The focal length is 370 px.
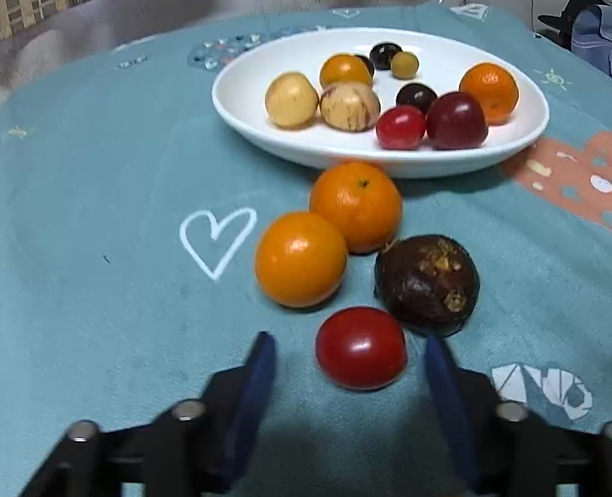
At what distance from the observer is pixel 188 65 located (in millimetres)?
367

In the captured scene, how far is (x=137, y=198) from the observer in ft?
0.727

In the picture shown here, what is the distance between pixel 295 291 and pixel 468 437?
0.290 ft

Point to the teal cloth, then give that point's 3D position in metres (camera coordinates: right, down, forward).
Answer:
[45, 253], at (-0.165, 0.004, 0.194)

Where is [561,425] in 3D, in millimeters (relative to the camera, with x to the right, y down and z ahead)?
(97, 70, 108)

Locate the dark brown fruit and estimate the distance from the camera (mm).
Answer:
(428,284), 138 mm

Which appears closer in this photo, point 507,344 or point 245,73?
point 507,344

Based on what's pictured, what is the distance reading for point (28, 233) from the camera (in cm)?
20.8

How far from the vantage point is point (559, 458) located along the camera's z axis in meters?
0.057

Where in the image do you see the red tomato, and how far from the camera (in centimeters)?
(361,356), 12.0 centimeters

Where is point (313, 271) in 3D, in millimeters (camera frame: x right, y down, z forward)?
(3, 9, 143)

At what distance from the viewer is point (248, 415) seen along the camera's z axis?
0.087m

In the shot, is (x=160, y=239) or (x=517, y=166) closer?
(x=160, y=239)

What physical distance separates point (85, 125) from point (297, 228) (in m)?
0.290

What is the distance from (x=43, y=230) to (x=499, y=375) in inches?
10.85

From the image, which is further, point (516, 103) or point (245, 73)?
point (245, 73)

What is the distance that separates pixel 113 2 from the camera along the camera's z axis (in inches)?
29.86

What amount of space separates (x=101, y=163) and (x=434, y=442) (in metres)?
0.283

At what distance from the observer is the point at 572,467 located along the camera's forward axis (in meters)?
0.055

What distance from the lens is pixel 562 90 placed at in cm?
29.2

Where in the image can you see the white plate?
[240,113]
